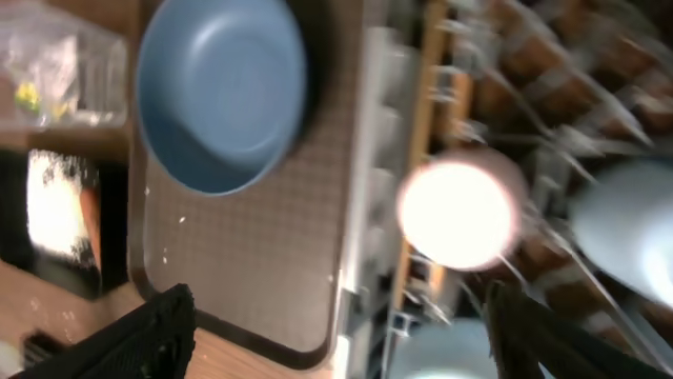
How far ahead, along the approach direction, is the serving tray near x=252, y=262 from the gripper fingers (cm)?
23.0
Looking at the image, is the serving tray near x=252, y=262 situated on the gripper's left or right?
left
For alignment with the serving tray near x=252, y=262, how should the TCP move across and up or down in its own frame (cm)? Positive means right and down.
[-8.9, 15.6]
